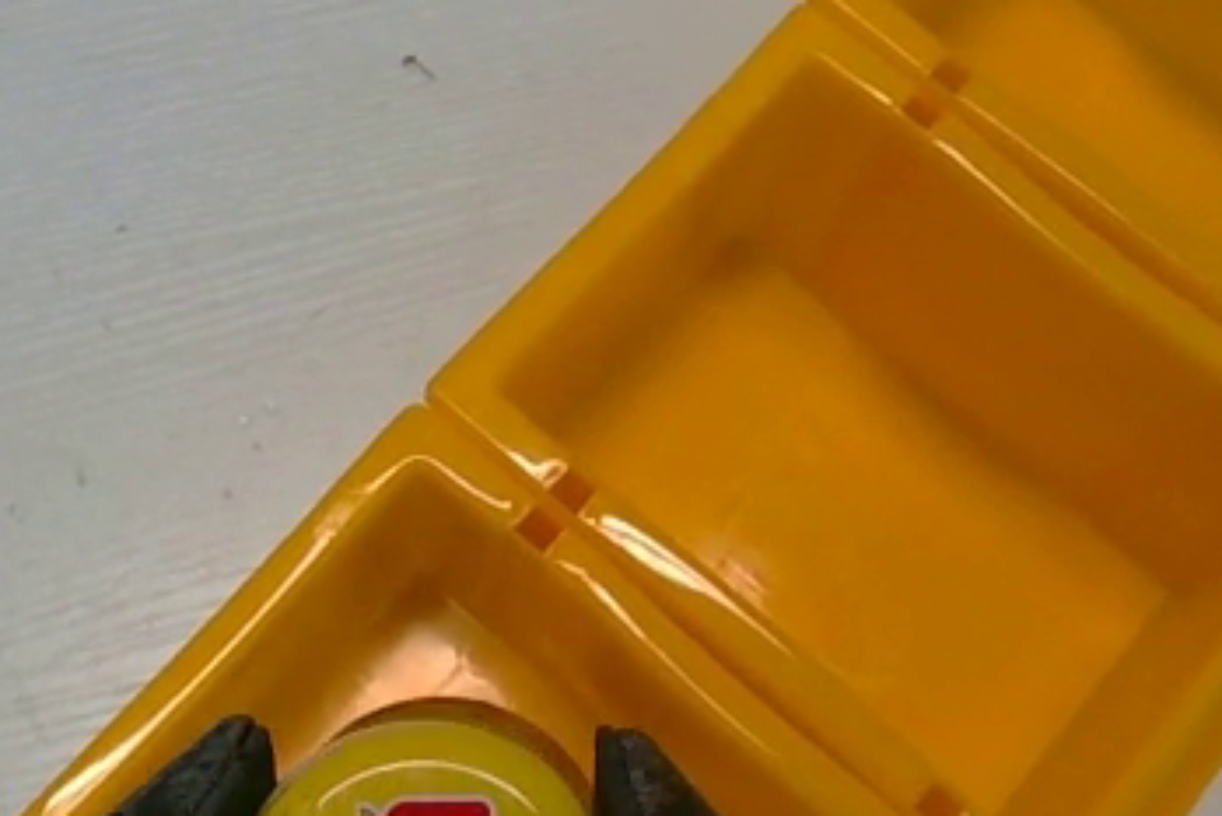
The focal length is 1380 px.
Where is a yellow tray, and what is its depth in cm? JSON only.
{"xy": [957, 432], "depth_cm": 34.5}
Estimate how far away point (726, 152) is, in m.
0.278
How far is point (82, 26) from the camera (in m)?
0.361
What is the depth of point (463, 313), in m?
0.349
